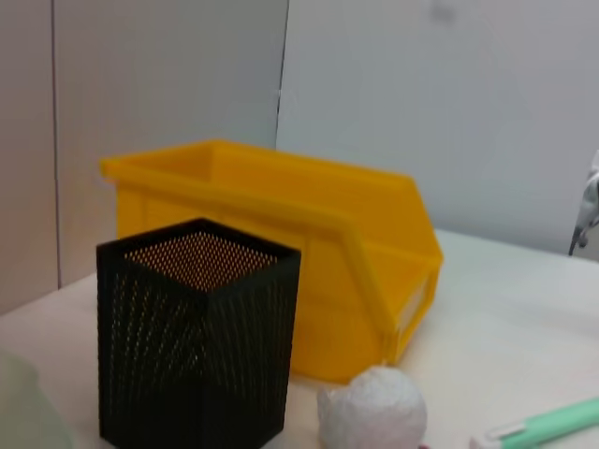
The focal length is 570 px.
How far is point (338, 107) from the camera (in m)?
0.755
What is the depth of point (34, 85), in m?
0.413
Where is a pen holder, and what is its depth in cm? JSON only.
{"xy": [198, 343], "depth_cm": 27.0}
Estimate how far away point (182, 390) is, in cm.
28.3
